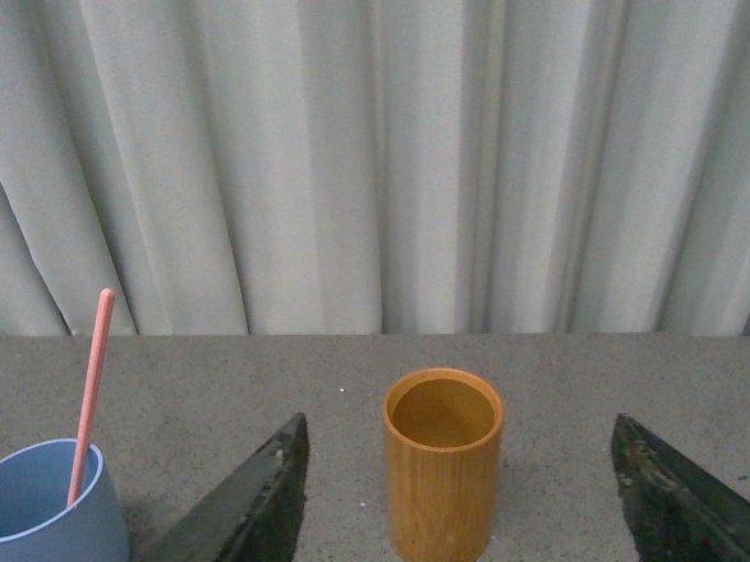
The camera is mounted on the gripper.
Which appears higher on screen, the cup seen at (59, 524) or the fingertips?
The fingertips are higher in the photo.
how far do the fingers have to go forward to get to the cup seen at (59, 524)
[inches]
The cup seen at (59, 524): 4.5 inches.
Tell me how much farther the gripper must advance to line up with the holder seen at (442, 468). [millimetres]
Approx. 144 millimetres.
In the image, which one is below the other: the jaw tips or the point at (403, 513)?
The point at (403, 513) appears below the jaw tips in the image.
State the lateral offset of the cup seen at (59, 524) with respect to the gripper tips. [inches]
Close to 8.3 inches to the left.
